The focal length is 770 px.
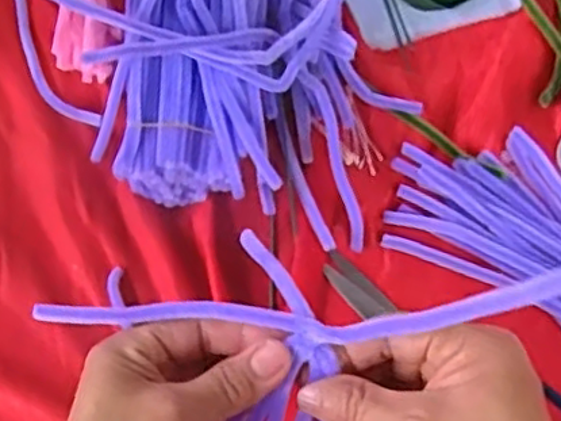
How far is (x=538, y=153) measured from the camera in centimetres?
51.4

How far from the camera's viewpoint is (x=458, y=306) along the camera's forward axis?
28.5 cm

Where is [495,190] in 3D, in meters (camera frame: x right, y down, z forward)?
(0.127, -0.010, 0.498)

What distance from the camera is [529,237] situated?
48.6 centimetres

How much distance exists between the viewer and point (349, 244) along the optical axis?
487mm

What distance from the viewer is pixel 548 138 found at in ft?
1.771

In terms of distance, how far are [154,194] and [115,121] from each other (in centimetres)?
5.3

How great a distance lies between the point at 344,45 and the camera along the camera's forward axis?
51.0 cm

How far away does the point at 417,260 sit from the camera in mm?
486

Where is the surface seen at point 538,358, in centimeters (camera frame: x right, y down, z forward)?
(14.3, 8.5, 46.1)

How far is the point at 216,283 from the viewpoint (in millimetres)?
463

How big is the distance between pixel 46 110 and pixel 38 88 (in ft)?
0.052

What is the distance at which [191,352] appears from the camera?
1.083 feet

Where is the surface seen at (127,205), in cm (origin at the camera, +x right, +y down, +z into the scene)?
(-10.0, -0.3, 48.7)
